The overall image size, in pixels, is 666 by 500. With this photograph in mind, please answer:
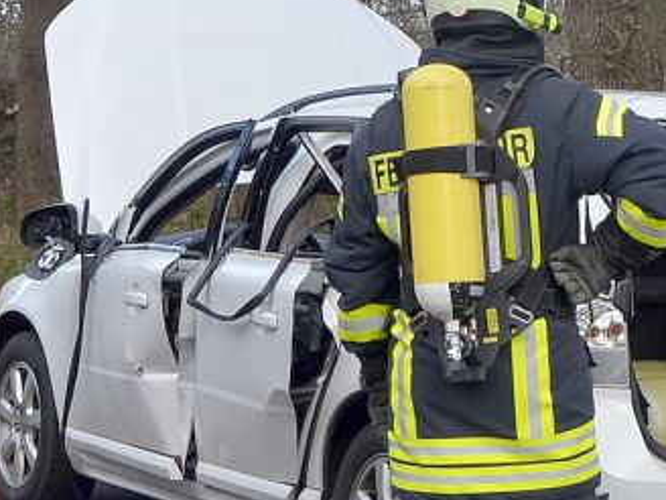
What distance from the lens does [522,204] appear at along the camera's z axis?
475 cm

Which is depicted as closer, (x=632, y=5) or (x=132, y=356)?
(x=132, y=356)

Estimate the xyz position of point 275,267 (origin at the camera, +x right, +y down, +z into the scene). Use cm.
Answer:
(-20, 6, 673)

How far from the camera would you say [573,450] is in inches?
185

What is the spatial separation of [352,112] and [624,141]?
84.1 inches

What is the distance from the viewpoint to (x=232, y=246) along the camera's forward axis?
700 cm

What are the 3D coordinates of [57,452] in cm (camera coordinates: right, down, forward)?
(-112, 82, 803)

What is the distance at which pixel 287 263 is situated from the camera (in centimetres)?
663

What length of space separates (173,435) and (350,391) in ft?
4.26

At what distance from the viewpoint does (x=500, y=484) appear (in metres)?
4.67

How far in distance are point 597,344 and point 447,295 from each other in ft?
3.39

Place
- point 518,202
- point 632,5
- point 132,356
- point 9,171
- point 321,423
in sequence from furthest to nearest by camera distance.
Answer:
point 9,171 > point 632,5 > point 132,356 > point 321,423 > point 518,202

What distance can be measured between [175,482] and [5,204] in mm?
11949

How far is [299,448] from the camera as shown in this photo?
643 centimetres

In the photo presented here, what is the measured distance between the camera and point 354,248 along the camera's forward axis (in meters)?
4.94

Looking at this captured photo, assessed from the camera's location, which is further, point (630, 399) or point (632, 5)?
point (632, 5)

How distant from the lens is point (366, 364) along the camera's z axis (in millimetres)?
5053

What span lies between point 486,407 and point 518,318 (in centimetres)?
23

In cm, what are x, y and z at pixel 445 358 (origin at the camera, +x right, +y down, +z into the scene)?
(26, 25, 464)

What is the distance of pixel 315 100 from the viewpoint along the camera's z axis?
7.05 m

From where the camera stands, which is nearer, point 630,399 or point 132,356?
point 630,399

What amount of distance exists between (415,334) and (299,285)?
1.72 m

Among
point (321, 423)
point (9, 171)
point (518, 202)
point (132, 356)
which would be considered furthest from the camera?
point (9, 171)
